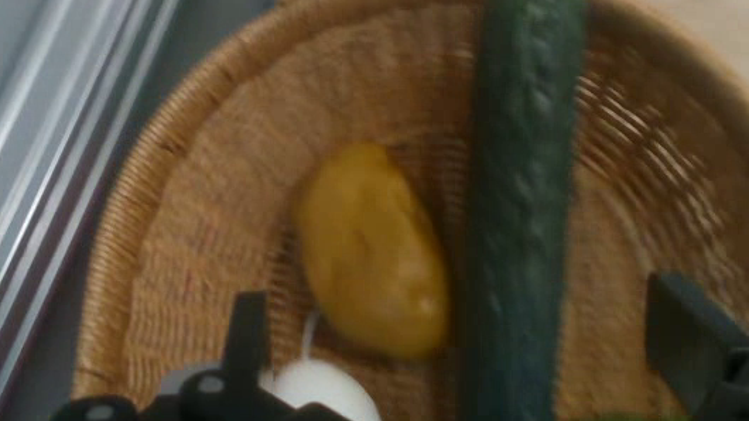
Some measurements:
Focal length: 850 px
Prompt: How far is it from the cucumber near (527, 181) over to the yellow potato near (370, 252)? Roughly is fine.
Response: Just about 7 cm.

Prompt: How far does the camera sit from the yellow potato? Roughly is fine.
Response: Looks like 34 cm.

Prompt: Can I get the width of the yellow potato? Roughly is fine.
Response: About 5 cm.

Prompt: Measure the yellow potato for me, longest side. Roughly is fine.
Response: Best guess, 9 cm.

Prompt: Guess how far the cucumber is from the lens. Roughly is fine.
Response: About 30 cm.

